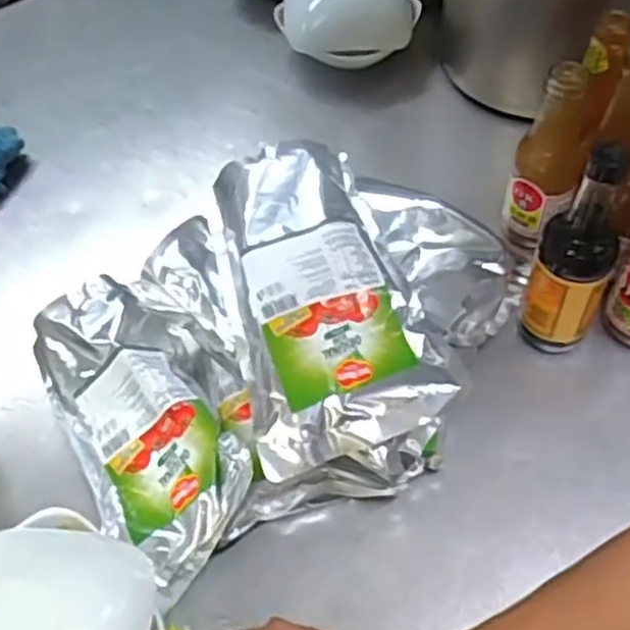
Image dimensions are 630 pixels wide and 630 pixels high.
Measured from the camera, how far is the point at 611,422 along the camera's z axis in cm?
61.4

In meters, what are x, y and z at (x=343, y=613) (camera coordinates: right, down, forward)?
(0.020, 0.210, 0.548)

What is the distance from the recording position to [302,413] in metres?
0.527

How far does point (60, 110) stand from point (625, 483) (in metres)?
0.680

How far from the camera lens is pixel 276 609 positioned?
0.549 meters

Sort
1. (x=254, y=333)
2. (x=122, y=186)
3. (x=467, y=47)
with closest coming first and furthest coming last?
(x=254, y=333) < (x=122, y=186) < (x=467, y=47)

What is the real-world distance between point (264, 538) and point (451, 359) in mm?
194

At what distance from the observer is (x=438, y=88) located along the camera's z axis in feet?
2.798

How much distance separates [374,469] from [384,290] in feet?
0.429

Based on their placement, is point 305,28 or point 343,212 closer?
point 343,212

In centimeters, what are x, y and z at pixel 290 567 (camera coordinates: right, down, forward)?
(-1.8, 18.4, 56.6)

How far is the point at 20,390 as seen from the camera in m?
0.656

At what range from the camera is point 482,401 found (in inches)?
25.24

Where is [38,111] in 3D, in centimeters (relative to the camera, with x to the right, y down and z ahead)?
(-31.1, -23.0, 85.0)

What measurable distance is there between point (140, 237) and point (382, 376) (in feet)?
1.060

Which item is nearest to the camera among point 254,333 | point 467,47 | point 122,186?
point 254,333

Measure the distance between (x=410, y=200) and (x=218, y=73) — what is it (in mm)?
372

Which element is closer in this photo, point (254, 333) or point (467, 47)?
point (254, 333)

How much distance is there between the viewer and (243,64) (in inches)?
35.39

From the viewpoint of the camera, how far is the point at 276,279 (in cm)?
56.3

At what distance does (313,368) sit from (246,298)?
7.9cm

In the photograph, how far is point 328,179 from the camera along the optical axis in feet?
1.997

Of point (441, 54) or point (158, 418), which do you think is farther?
point (441, 54)
